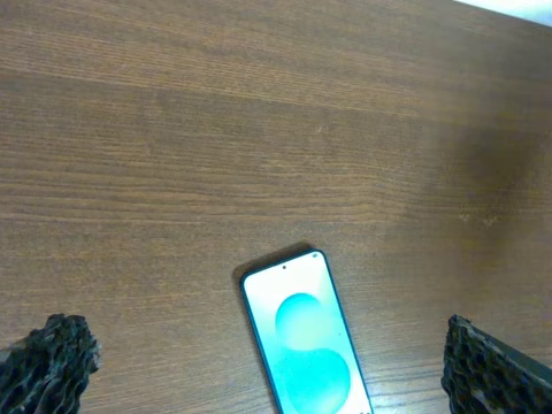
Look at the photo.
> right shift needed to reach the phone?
Yes
